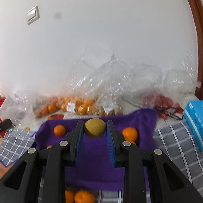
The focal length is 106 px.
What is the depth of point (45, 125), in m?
0.347
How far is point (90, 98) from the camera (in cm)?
42.6
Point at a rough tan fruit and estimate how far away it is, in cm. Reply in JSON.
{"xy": [95, 128], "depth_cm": 10.8}
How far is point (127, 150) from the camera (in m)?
0.068
